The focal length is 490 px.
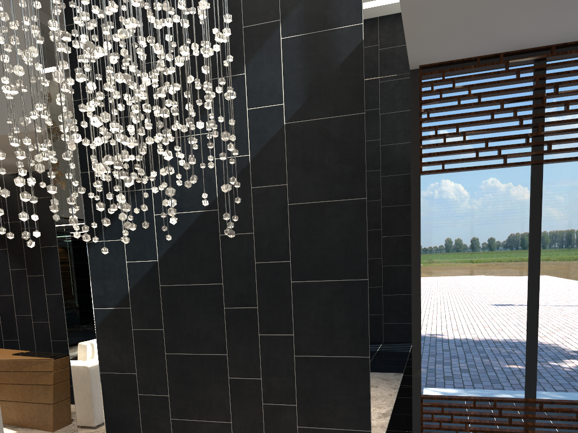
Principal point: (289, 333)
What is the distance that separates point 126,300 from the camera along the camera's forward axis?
13.2 feet

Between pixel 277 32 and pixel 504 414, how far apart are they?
3.02 m

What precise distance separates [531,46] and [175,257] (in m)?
2.73

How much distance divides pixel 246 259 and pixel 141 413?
1634 millimetres

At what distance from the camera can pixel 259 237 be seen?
362 centimetres

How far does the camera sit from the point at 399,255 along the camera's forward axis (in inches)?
132

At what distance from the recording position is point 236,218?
2.89m

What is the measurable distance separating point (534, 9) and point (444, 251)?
1361 mm

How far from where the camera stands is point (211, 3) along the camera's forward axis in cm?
346

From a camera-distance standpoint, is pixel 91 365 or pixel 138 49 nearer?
pixel 138 49

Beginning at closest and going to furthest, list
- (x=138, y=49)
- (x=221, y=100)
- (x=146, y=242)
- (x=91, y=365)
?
(x=138, y=49) → (x=221, y=100) → (x=146, y=242) → (x=91, y=365)

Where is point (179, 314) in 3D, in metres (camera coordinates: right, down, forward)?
(-0.88, -0.15, 3.91)

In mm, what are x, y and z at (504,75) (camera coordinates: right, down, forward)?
(1304, -1561, 2948)

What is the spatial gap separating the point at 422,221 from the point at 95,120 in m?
2.11

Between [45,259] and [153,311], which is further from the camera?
[45,259]

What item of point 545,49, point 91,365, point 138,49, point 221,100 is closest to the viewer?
point 138,49

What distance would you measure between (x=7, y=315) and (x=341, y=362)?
4647 millimetres

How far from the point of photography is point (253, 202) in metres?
3.59

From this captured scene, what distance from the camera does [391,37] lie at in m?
3.15

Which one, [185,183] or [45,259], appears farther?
[45,259]

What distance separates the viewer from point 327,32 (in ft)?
10.7

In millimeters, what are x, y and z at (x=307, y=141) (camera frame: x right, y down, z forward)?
(129, -1347, 3409)

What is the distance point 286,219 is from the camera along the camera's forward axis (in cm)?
354
